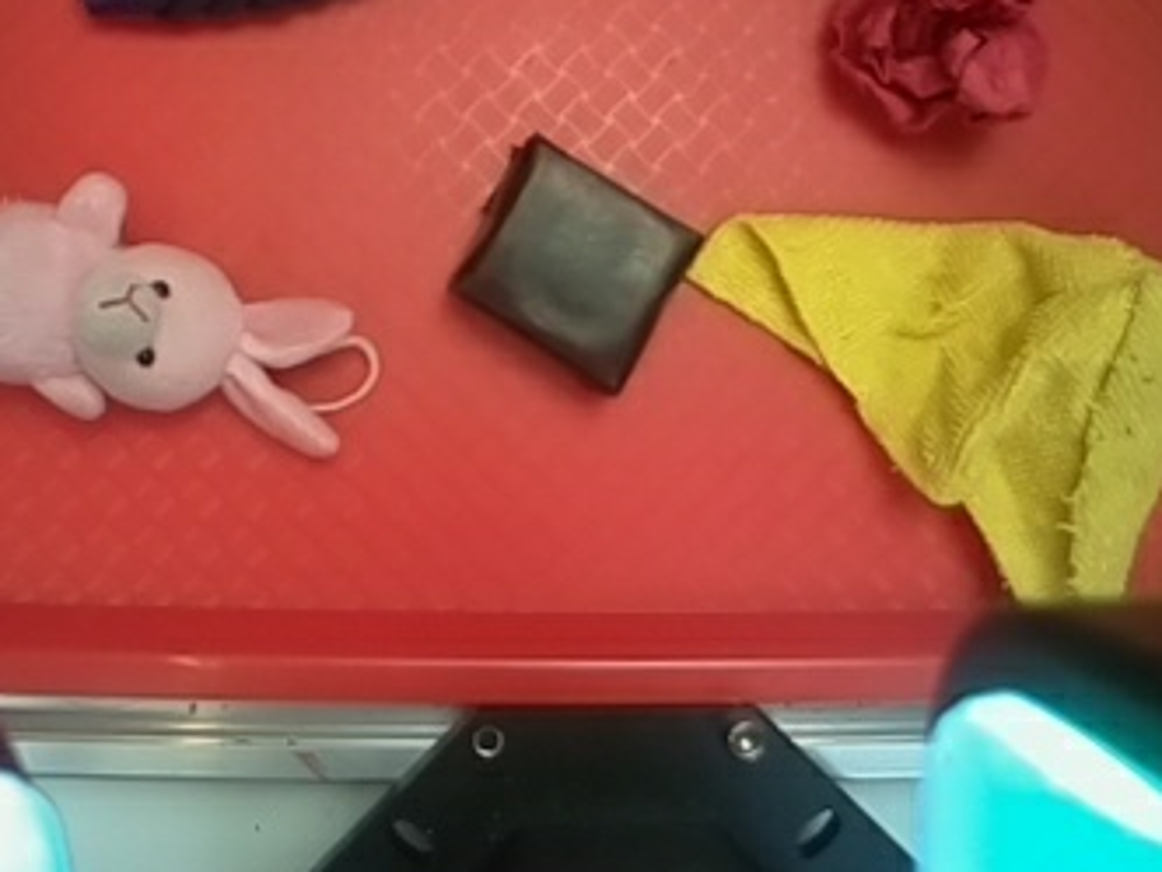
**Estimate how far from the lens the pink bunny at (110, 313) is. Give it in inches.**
8.9in

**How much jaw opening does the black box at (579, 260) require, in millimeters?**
41mm

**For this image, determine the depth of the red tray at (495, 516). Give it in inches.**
10.1in

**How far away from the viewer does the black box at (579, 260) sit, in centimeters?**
23.9cm

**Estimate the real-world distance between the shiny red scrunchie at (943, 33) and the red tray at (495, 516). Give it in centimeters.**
14.3cm

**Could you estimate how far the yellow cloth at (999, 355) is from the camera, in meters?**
0.256m

